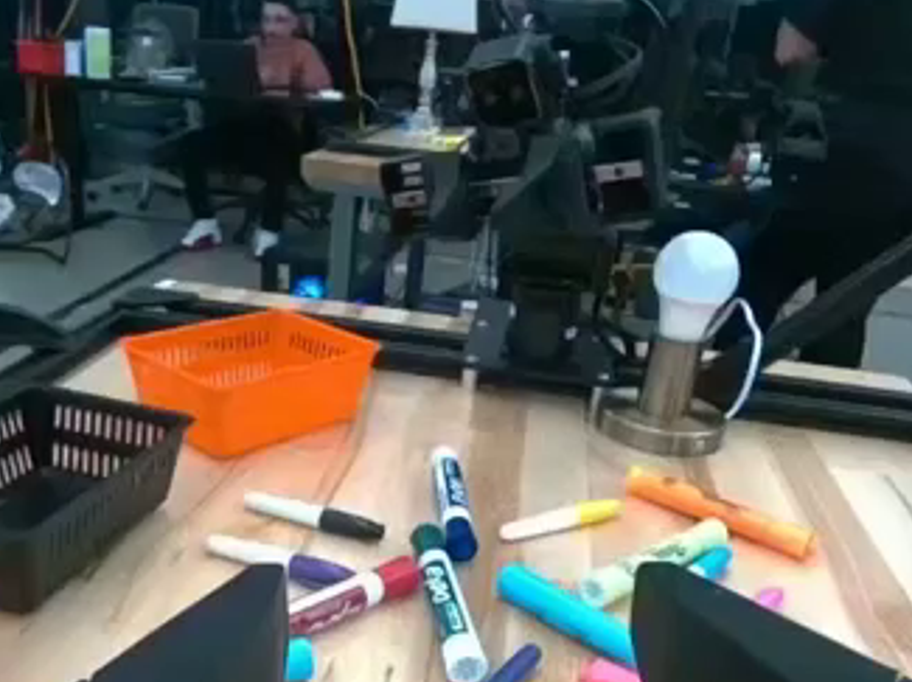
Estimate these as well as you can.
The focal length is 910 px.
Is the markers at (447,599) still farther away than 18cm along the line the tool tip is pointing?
yes
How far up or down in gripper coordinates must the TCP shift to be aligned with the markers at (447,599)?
down 16.1cm
